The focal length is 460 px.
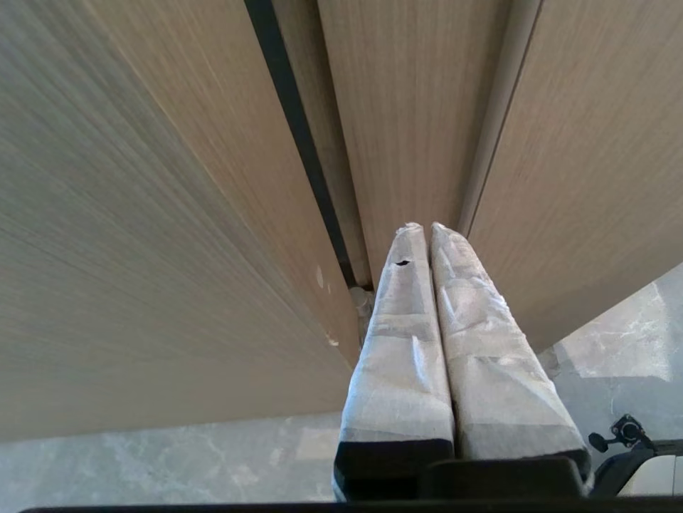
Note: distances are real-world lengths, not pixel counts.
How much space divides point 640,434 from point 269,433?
50.2 centimetres

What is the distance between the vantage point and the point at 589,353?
2.165 feet

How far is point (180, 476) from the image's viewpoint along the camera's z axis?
701 mm

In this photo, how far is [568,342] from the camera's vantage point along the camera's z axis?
672 millimetres

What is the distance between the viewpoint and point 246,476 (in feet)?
2.246

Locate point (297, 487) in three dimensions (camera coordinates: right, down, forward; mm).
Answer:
(-61, 328, 662)

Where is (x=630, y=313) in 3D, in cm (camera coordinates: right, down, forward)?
(44.6, 8.8, 67.3)

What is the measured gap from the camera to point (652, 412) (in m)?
0.615

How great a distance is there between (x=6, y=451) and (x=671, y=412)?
39.35 inches

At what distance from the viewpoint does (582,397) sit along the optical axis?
638 mm

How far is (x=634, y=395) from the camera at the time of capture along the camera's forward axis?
0.627m

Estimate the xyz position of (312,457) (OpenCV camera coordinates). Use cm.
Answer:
(-4.0, 29.3, 67.8)

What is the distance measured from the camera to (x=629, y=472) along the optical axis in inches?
15.83

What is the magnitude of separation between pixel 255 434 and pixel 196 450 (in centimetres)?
9.0

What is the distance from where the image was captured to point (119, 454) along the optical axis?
731 mm

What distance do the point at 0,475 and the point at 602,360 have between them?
924 millimetres
